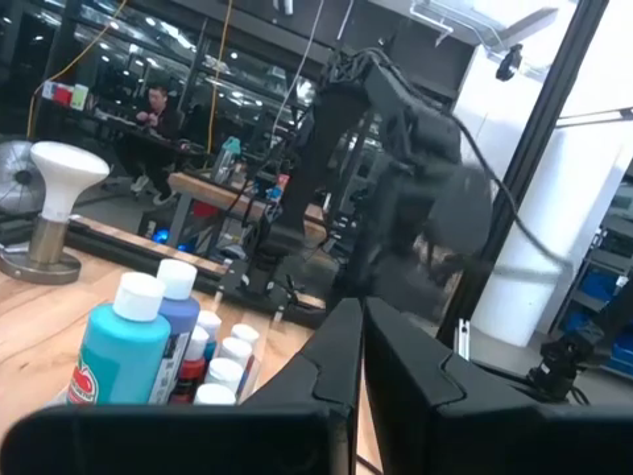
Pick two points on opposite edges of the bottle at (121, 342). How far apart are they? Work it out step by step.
True size ≈ 4.6 cm
Edge pixels: (86, 332), (160, 354)
Size in pixels = sqrt((160 - 86)^2 + (354 - 332)^2) = 77 px
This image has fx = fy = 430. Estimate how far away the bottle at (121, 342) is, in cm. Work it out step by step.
Depth = focal length * true size / size in pixels = 430 * 4.6 / 77 = 25.7 cm
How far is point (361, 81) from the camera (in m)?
0.563
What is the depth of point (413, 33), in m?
4.022
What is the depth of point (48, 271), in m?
0.565
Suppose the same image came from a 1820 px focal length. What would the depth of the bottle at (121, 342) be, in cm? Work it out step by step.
Depth = focal length * true size / size in pixels = 1820 * 4.6 / 77 = 108.7 cm
